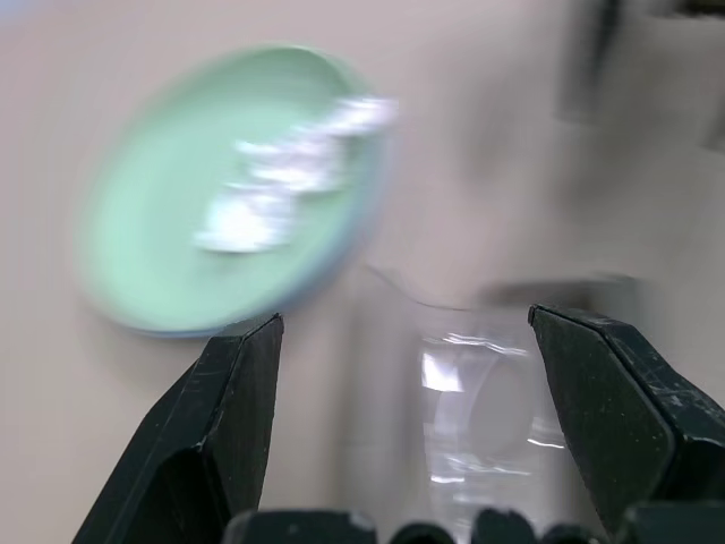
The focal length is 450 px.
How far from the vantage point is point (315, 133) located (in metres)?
0.25

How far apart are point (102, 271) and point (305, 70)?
0.569ft

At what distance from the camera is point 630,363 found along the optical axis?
70 millimetres

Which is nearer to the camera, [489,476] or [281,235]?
[489,476]

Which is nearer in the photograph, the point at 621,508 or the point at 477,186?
the point at 621,508

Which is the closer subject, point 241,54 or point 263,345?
point 263,345

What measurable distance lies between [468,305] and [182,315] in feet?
0.49

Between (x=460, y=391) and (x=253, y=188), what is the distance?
0.16m

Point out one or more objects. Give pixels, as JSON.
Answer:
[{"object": "glasses", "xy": [476, 384]}]

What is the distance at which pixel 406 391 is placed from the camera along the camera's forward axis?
195 mm

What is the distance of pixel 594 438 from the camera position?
0.08 meters

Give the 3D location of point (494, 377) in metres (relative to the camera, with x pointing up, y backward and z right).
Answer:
(-0.043, -0.186, 0.055)

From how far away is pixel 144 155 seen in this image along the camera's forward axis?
303 millimetres

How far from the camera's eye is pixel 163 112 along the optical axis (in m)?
0.31

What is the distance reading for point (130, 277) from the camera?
0.26 metres

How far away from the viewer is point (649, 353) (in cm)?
7.2

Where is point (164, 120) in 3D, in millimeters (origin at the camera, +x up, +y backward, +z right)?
(107, -307, -136)

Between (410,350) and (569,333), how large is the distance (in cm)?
11.8
